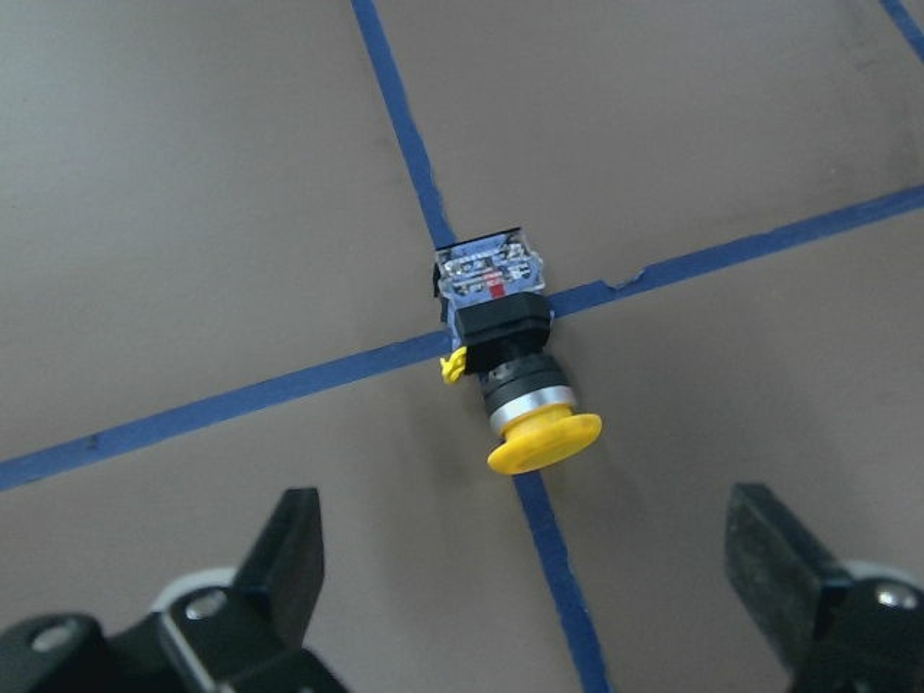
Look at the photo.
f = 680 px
To line the hand up with the button at (506, 368), how far left or right, and how far up or down in mm? Format: JSON Use signs: + is left and down. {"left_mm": 3, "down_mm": -19}
What is the distance between the camera and the button at (506, 368) in mm? Format: JSON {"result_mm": 216}
